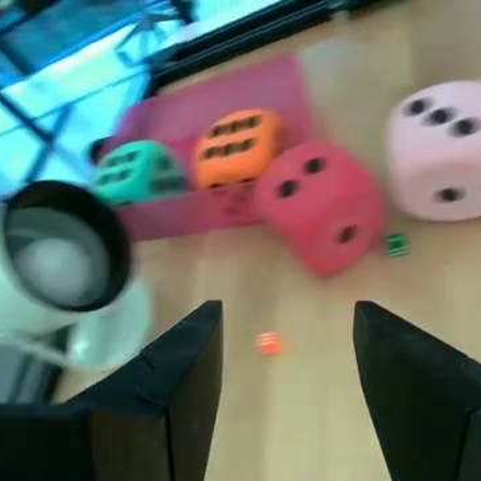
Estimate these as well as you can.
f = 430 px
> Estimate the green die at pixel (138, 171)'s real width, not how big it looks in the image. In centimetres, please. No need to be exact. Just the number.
10
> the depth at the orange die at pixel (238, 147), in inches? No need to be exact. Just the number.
16
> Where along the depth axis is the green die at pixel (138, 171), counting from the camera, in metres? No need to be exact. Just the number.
0.46
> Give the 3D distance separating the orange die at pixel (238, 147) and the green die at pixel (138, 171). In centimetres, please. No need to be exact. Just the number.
12
